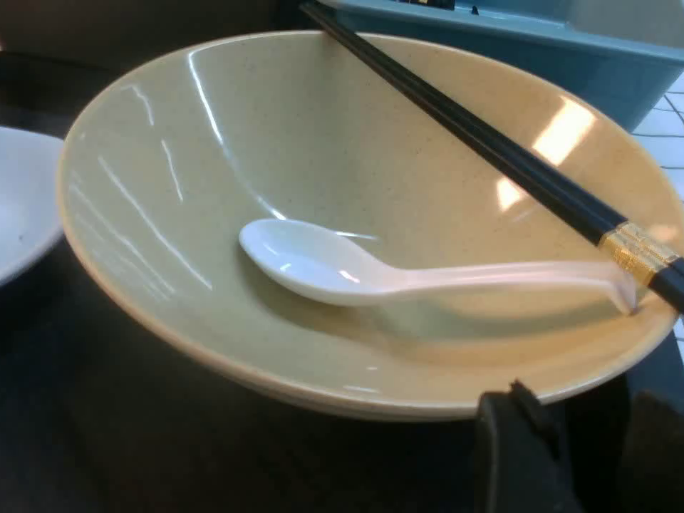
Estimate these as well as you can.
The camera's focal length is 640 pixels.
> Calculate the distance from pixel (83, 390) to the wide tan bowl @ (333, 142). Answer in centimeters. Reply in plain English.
The estimated distance from the wide tan bowl @ (333, 142) to pixel (83, 390) is 17 centimeters.
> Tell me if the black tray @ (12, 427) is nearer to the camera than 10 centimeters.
No.
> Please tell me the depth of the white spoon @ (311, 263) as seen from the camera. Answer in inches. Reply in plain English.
The white spoon @ (311, 263) sits 11 inches from the camera.
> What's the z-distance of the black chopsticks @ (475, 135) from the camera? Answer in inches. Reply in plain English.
The camera sees the black chopsticks @ (475, 135) at a depth of 10 inches.
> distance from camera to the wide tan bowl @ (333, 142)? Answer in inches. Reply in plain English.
The camera is separated from the wide tan bowl @ (333, 142) by 13 inches.
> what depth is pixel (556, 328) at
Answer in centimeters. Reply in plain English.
Pixel (556, 328) appears at a camera distance of 23 centimeters.
